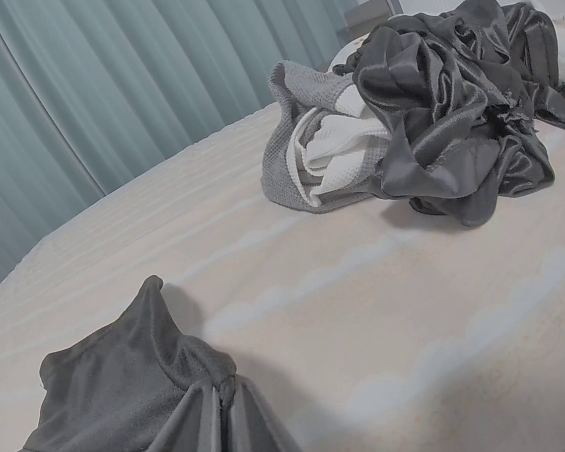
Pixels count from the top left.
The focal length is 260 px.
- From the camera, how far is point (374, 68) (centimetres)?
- Somewhere near 15.7 cm.
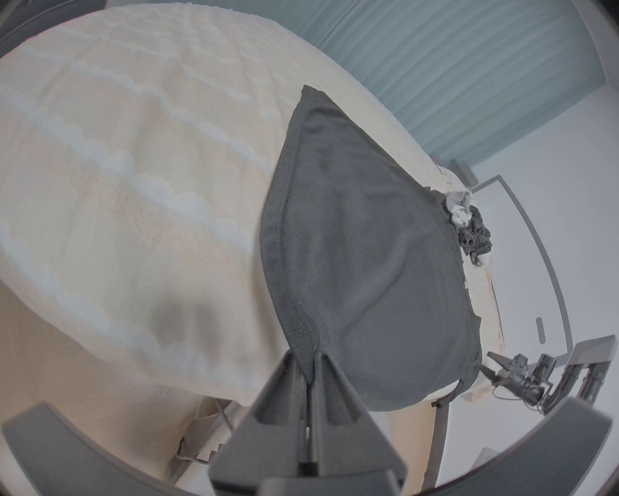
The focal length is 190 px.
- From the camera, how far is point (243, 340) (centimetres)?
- Somewhere near 9.3 cm.
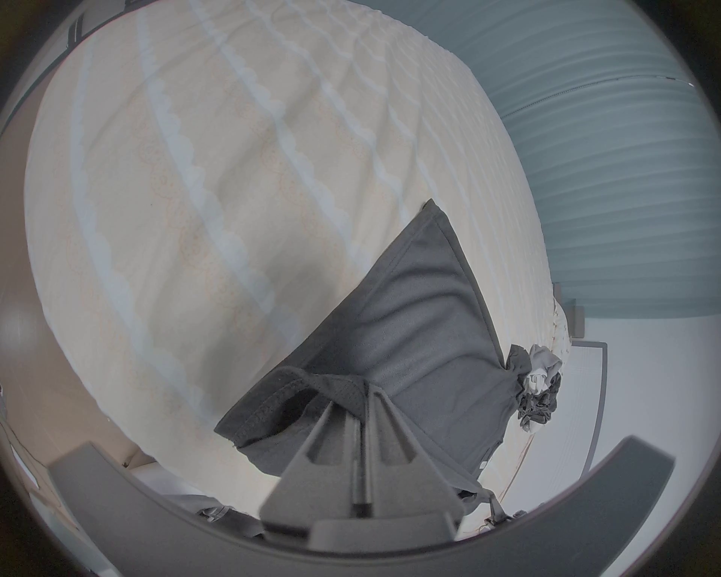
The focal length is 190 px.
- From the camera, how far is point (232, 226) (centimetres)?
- Somewhere near 10.7 cm.
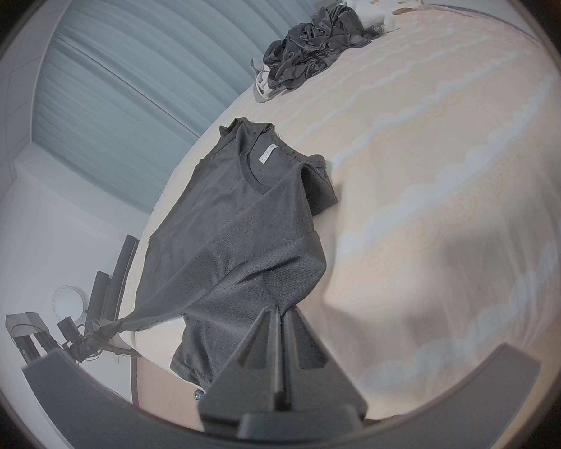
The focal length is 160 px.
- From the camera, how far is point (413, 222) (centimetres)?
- Somewhere near 7.6 cm.
